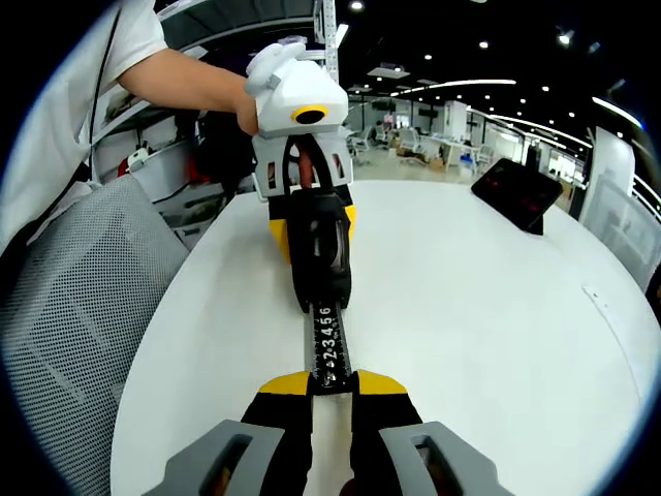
Between the spot at pixel x=231, y=234 and the spot at pixel x=426, y=127, the one more in the foreground is the spot at pixel x=231, y=234.
Weighing the spot at pixel x=409, y=218 against the spot at pixel x=379, y=81 for camera distance, the nearer is the spot at pixel x=409, y=218.
The distance from the spot at pixel x=463, y=245 to the spot at pixel x=379, y=81 is 6089 millimeters.
A string stretched from the spot at pixel x=409, y=218 to the spot at pixel x=231, y=234 would measure 283 millimeters.
Comparing the spot at pixel x=463, y=245 with the spot at pixel x=491, y=403, the object at greater depth is the spot at pixel x=463, y=245.
The photo places the spot at pixel x=272, y=259 at a depth of 252 millimeters.
The straight-line distance between the spot at pixel x=426, y=127 and the spot at pixel x=272, y=259 is 6217 millimeters.
